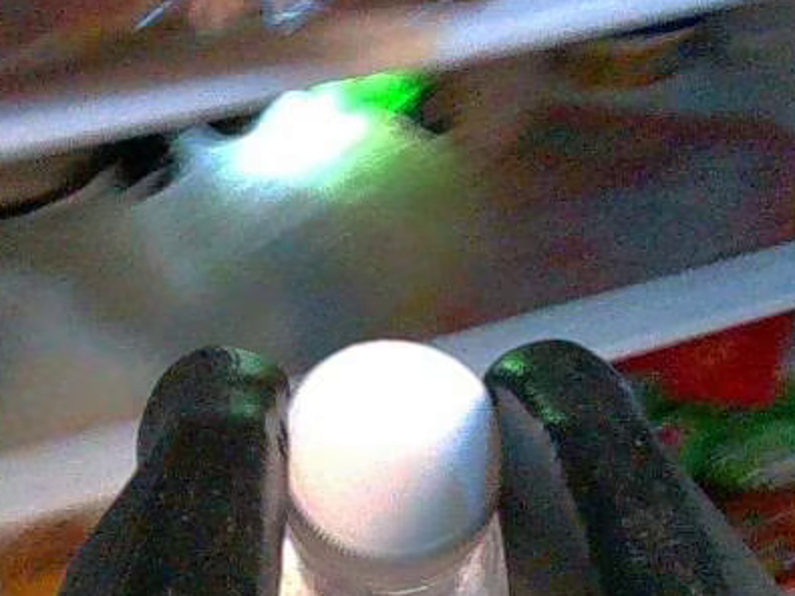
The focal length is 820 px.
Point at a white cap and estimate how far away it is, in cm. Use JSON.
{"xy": [393, 433], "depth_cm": 9.2}
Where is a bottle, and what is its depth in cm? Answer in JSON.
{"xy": [393, 594], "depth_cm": 9.7}
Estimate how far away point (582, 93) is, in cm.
48.7
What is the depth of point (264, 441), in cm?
7.9
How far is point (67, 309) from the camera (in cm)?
46.8
